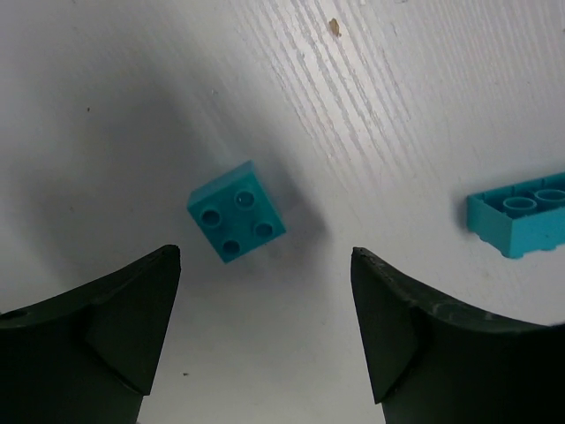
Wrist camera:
**Question:** Are the camera and pixel x=397, y=42 separated by more than 100 mm? True or false?
**Answer:** true

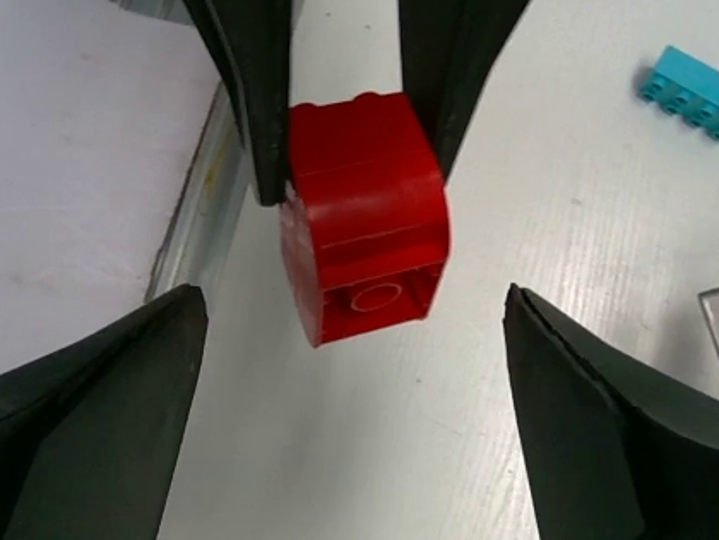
**Question:** Are the camera and pixel x=627, y=4 separated by more than 700 mm? True or false?
**Answer:** false

